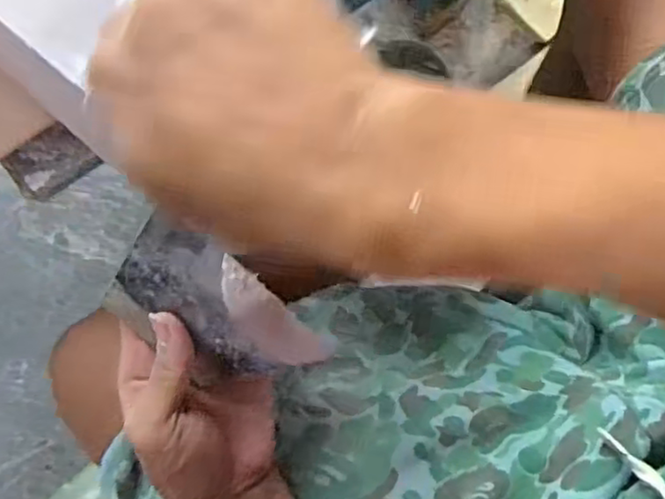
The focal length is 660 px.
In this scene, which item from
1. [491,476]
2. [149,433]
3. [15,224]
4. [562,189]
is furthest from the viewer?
[15,224]

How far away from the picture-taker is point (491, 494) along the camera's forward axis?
40.7 cm

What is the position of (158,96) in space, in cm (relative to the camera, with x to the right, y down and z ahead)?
(-5.2, -4.7, 19.8)

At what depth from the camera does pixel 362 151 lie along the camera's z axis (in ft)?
0.597

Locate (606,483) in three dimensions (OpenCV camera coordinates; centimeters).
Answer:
(15.6, 13.0, 38.0)

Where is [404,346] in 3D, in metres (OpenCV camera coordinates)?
(0.055, 0.069, 0.497)

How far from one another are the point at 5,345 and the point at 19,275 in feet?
0.407

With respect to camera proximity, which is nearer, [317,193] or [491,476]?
[317,193]

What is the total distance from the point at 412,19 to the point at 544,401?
0.869 metres

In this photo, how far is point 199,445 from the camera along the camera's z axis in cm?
36.9

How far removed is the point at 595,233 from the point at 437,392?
302 mm

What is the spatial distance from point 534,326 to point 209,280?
0.259 metres

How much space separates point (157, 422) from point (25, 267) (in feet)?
2.981

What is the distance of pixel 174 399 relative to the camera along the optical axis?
0.364 m

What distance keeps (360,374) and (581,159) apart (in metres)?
0.312

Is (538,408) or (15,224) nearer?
(538,408)

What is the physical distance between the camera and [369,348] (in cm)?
48.7

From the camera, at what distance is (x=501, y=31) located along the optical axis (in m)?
1.149

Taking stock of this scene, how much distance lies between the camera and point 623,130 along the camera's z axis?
17.0 centimetres

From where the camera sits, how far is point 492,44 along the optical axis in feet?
3.808

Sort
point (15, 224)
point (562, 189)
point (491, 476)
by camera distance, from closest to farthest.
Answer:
1. point (562, 189)
2. point (491, 476)
3. point (15, 224)

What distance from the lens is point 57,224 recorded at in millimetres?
1156
